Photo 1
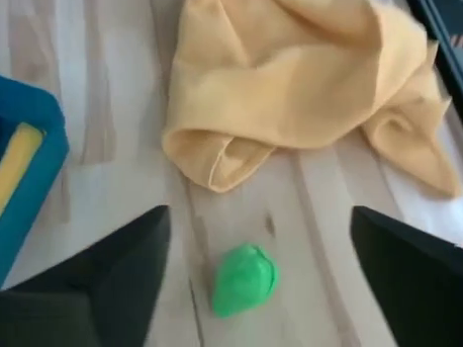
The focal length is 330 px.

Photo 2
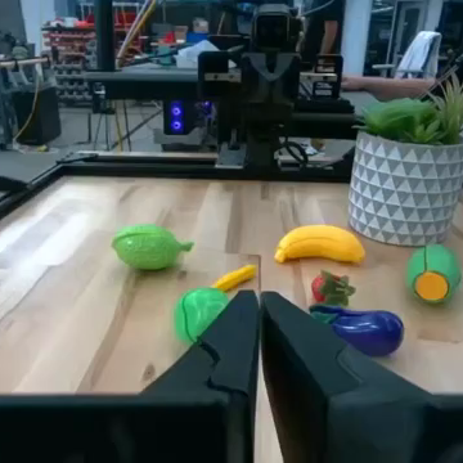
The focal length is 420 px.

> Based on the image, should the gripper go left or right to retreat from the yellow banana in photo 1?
right
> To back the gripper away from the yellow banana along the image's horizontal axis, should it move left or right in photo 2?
left
